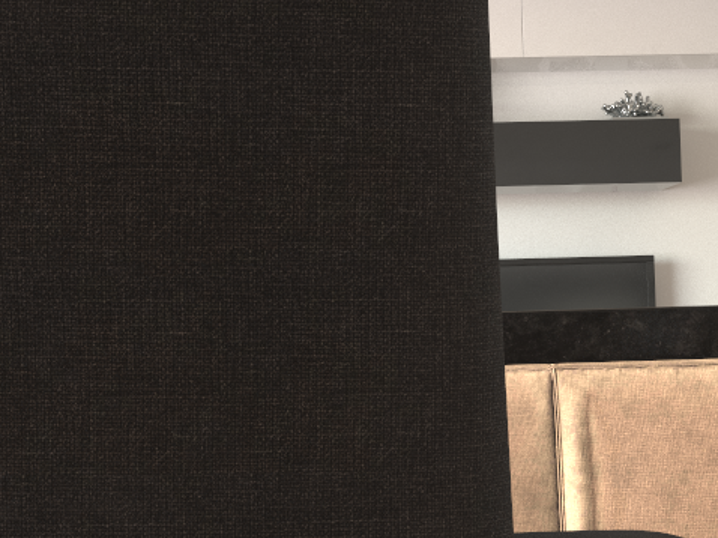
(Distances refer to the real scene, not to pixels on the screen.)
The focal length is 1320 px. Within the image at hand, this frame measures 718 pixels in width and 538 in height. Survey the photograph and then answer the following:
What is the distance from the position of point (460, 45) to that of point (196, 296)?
0.50ft

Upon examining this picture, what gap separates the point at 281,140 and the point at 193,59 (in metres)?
0.05

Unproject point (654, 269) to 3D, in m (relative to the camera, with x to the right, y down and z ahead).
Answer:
(1.53, 0.00, 6.84)

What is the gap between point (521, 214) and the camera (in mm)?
6961

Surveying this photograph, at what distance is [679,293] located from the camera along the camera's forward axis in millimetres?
6980

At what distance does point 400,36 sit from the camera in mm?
548

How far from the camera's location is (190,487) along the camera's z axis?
56 cm

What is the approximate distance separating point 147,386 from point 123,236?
0.21 feet

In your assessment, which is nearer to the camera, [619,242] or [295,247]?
[295,247]

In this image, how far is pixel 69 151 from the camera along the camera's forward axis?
54cm

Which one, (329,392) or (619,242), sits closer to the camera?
(329,392)

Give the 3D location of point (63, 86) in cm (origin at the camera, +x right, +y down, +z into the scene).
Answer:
(-12, -7, 54)

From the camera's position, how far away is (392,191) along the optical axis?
0.56 meters

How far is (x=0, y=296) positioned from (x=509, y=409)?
8.67ft

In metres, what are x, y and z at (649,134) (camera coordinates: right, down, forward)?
(1.45, -0.67, 6.63)

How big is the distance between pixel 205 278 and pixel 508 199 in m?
6.47

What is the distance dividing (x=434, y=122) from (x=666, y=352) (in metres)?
0.49

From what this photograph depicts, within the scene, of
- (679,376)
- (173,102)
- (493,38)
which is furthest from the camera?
(493,38)

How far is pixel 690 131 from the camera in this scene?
7025 mm

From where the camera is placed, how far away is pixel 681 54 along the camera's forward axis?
6664 millimetres

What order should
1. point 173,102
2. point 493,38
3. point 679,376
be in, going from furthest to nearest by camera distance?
point 493,38 > point 679,376 > point 173,102

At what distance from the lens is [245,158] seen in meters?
0.55

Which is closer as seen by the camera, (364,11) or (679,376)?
(364,11)
